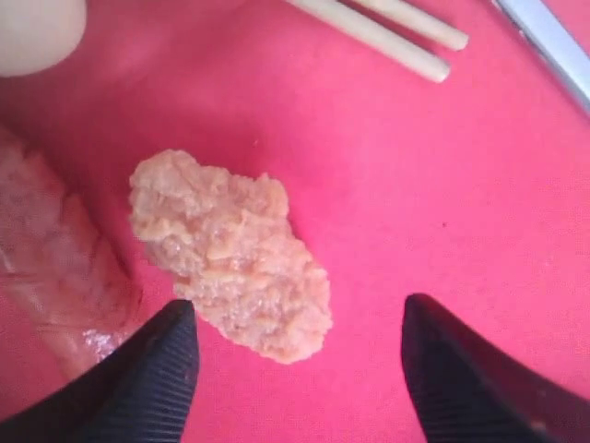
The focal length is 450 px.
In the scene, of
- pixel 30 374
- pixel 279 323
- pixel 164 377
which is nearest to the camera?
pixel 164 377

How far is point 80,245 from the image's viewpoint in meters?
0.125

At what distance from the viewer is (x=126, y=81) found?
13.5cm

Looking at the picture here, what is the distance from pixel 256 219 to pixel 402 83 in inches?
2.44

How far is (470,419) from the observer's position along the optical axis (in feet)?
0.249

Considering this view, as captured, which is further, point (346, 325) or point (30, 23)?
point (346, 325)

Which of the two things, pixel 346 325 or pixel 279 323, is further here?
pixel 346 325

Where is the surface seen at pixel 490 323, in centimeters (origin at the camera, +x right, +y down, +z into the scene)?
(6.9, 4.2, 16.0)

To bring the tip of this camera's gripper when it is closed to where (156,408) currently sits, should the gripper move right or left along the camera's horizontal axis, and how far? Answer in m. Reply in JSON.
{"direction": "left", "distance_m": 0.027}

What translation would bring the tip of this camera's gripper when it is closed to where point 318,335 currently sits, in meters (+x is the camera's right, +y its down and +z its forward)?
(0.006, 0.005, 0.014)

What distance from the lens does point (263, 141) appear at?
14.1 cm

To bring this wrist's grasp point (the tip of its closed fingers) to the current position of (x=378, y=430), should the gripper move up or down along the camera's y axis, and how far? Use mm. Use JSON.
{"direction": "down", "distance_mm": 49}

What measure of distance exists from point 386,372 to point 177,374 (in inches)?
3.53

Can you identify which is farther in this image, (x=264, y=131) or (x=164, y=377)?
(x=264, y=131)

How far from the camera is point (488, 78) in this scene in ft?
0.466

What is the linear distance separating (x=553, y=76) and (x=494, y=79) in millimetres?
19

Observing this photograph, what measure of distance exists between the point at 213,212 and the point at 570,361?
0.455 ft

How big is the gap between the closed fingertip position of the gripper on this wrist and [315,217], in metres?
0.041

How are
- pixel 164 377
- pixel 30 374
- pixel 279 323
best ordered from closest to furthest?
pixel 164 377 < pixel 279 323 < pixel 30 374

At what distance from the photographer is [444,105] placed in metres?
0.143

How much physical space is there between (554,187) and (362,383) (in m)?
0.093

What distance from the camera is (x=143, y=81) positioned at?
0.443ft

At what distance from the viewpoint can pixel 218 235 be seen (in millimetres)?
122

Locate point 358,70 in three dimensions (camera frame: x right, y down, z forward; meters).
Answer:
(0.020, -0.041, 0.139)

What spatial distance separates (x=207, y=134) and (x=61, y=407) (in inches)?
3.43

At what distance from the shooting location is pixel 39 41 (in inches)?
4.25

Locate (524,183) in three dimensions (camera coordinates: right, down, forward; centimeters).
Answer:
(7.5, -0.7, 15.0)
